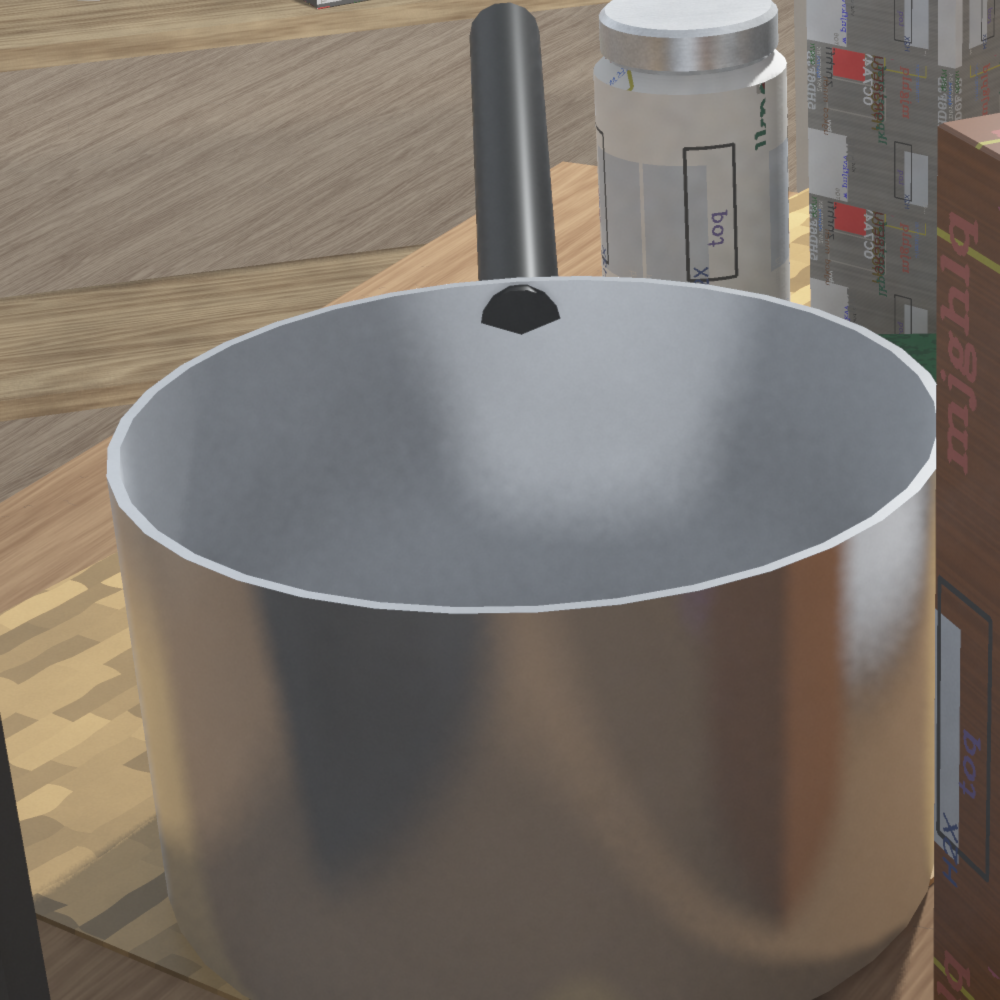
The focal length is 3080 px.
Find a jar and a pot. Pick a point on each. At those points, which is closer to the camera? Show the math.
Jar: at (693, 144), depth: about 98.8 cm
Pot: at (543, 732), depth: about 65.6 cm
Compare the depths: 65.6 < 98.8
Closer to the camera: pot
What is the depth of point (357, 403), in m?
0.823
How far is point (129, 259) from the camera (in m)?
3.045
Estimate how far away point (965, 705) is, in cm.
64.6
